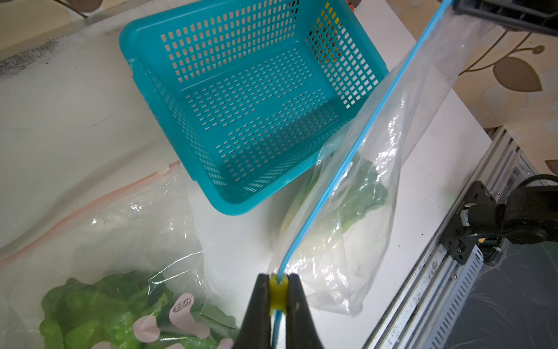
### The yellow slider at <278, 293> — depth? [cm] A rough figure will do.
8 centimetres

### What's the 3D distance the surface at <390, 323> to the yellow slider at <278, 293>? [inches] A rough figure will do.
16 inches

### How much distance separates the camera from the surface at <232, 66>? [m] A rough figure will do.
0.37 metres

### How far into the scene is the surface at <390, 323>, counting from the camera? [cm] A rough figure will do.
36 centimetres

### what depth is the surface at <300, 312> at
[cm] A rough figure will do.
7 centimetres

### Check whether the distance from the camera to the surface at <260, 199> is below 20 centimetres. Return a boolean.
False

